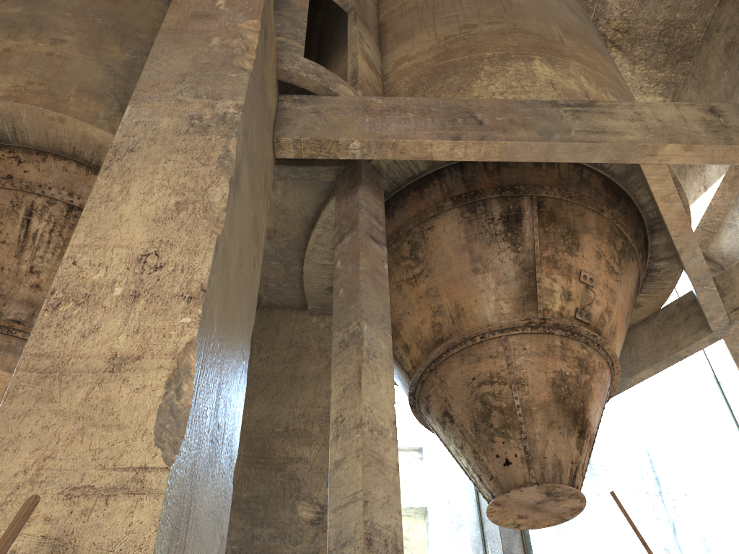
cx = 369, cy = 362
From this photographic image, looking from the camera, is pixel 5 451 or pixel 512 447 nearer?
pixel 5 451

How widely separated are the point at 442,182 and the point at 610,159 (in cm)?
146

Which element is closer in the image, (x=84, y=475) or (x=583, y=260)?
(x=84, y=475)

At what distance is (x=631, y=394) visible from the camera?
2574 centimetres

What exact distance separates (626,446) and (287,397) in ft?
159

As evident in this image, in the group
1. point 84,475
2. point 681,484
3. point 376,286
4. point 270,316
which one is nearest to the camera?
point 84,475

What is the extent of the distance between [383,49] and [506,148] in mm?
2709

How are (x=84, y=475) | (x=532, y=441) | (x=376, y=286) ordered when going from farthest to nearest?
(x=532, y=441) → (x=376, y=286) → (x=84, y=475)

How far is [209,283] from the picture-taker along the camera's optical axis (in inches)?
104

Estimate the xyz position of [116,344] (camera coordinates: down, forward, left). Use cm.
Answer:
(-7, 238, 95)

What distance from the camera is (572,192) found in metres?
5.72

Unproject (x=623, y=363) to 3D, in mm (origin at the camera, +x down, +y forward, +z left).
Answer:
(6, 7472, -2988)

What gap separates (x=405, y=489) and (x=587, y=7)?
3949 centimetres

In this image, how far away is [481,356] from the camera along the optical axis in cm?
541

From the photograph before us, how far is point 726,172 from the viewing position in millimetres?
9470

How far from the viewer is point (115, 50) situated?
6207mm

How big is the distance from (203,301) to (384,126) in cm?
305

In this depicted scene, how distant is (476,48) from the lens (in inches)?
242

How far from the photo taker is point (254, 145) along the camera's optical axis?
3.90 metres

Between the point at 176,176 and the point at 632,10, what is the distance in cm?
950

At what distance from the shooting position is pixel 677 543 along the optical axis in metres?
45.8

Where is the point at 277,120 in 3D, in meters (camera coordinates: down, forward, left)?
(-1.91, 5.01, 0.73)

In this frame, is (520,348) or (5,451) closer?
(5,451)
